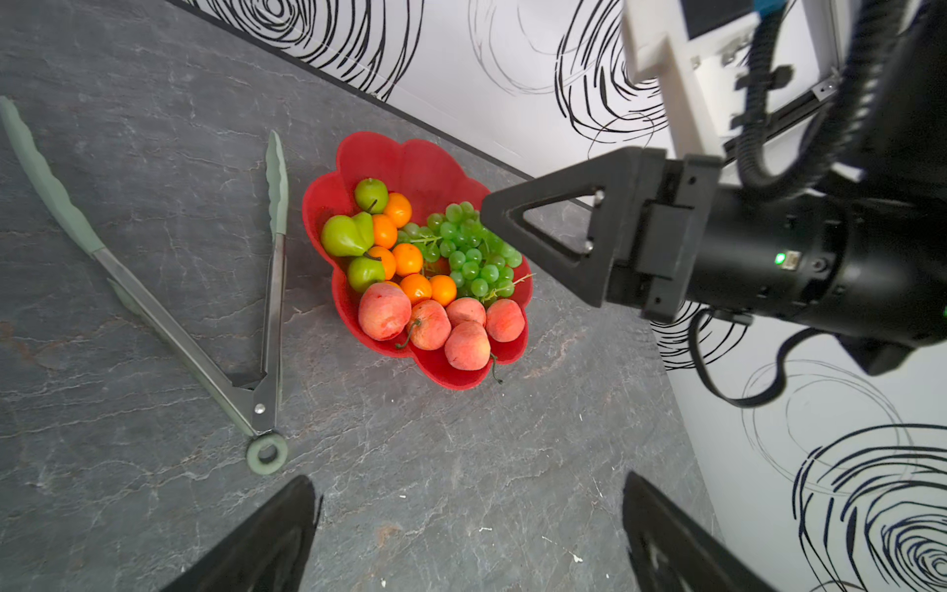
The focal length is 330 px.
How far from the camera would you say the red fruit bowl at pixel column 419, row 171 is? around 37.4 centimeters
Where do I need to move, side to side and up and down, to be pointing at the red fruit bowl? left 5.3 centimeters; up 4.2 centimeters
